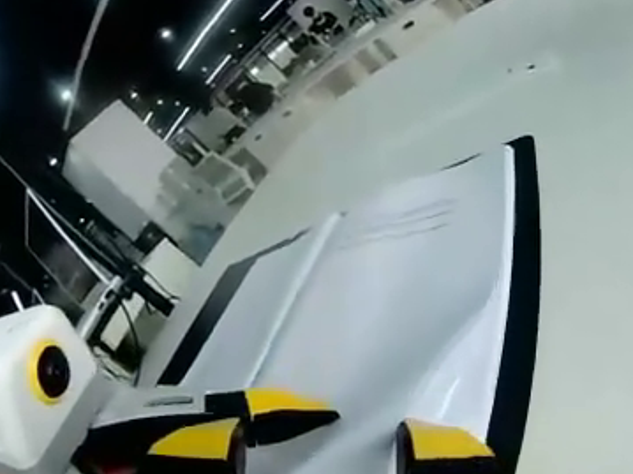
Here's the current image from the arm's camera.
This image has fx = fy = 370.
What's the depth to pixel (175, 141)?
4.7 m.
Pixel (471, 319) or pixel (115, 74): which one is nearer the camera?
Pixel (471, 319).
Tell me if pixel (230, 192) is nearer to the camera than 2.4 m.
No.
